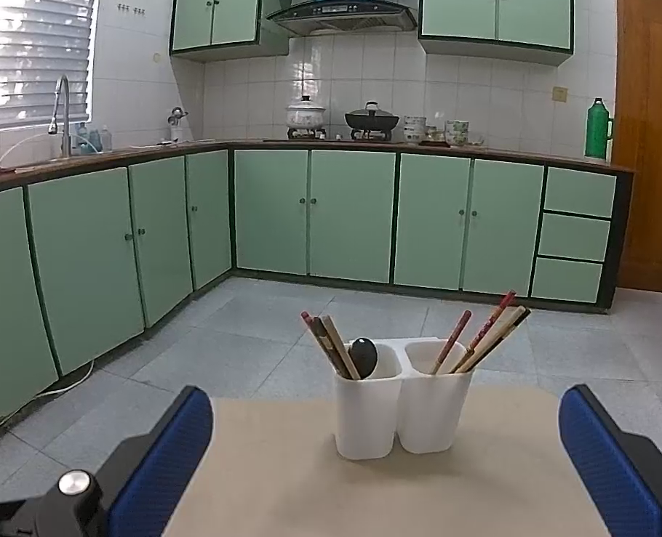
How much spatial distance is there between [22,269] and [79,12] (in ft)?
4.542

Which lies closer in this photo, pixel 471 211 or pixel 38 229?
pixel 38 229

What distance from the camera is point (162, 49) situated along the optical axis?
2.373 m

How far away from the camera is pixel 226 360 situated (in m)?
1.675

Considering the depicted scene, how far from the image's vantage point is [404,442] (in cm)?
49.0

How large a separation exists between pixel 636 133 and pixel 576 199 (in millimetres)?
840

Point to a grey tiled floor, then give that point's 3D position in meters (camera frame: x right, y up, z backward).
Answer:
[253, 333], at (-0.338, -0.278, -1.906)

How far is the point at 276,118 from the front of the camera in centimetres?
281.7

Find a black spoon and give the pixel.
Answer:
[364,357]

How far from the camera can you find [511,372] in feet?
5.117

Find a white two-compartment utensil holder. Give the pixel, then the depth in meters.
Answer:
(402, 409), 0.462 meters

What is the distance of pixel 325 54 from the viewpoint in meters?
2.601

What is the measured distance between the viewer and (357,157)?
2195mm

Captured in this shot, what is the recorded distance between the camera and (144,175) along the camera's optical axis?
1.698 m

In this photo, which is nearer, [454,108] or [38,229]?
[38,229]

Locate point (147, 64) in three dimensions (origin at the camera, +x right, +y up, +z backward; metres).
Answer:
(-1.112, 1.186, -2.280)

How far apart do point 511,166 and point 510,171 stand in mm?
25

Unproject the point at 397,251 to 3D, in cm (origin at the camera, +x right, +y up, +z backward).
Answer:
(34.1, 9.0, -227.9)

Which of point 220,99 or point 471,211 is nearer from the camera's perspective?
point 471,211

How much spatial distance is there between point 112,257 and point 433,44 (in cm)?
188.0
